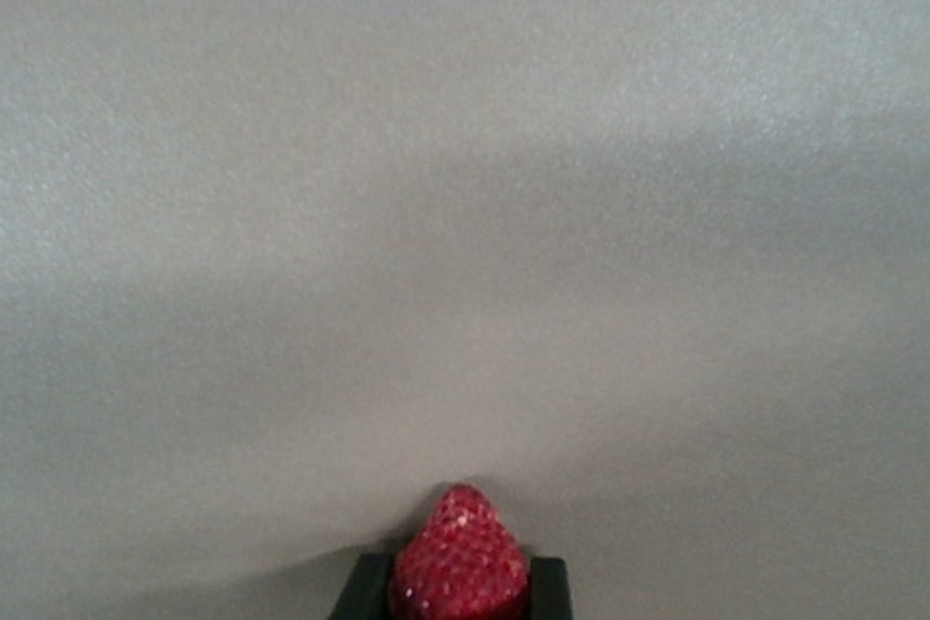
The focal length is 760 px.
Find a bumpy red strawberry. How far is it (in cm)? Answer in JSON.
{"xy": [457, 572], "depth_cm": 14.4}
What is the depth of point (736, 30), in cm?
14.9
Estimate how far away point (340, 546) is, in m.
0.157
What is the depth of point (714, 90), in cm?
15.0
